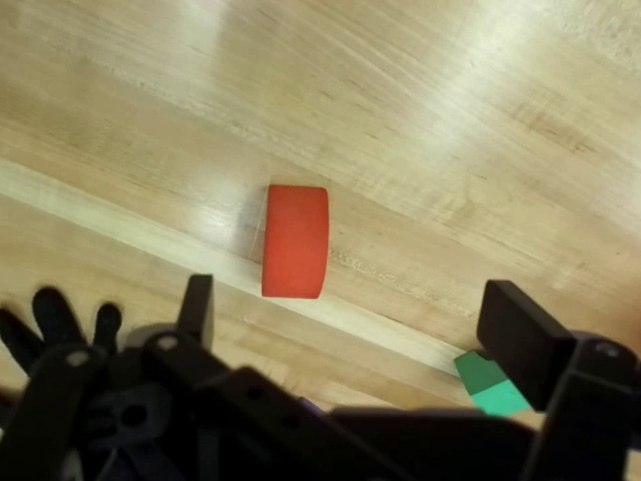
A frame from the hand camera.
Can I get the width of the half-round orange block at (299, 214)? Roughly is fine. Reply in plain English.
Measured across, the half-round orange block at (299, 214) comes to 4 cm.
